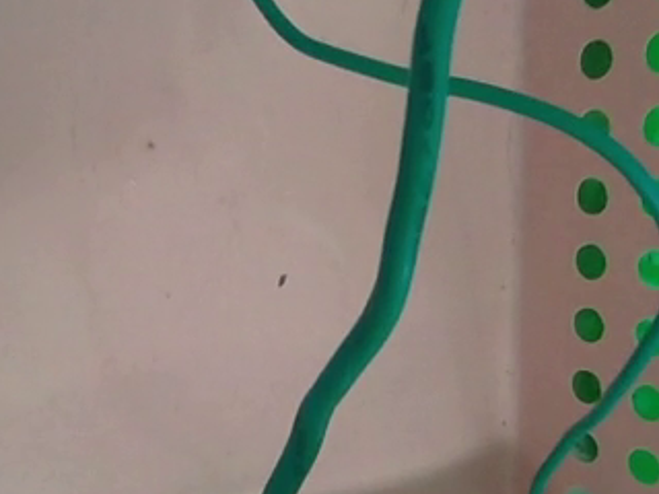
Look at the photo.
(1) Please report the distance between the lens and the spot at x=29, y=480.
Solution: 141 mm
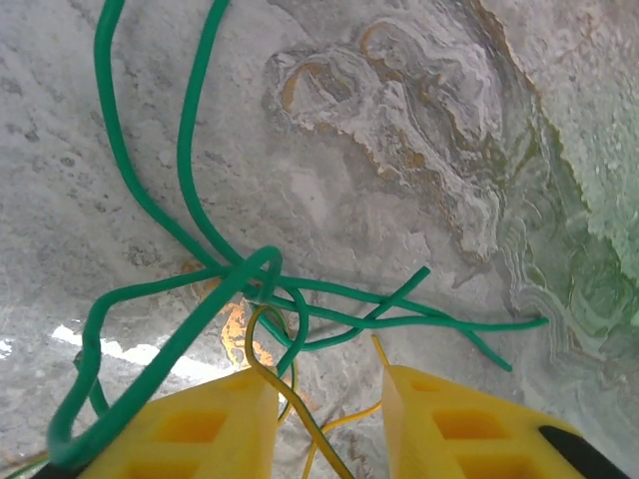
(2) Please report the distance between the lens and the spot at x=231, y=344.
Solution: 118 mm
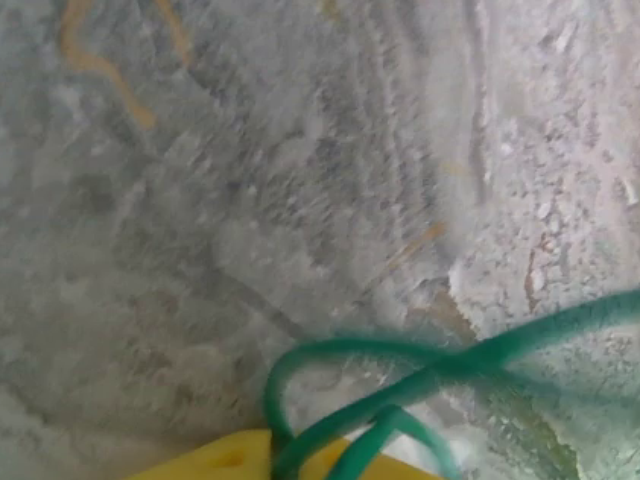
(3) Please report the distance between the lens and the spot at x=586, y=93.
Solution: 111 mm
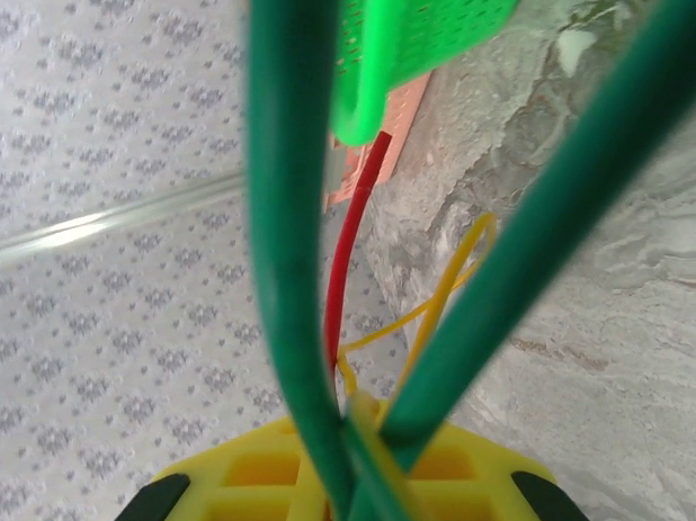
(4) Please report the distance between the lens and the spot at x=588, y=340.
Solution: 249 mm
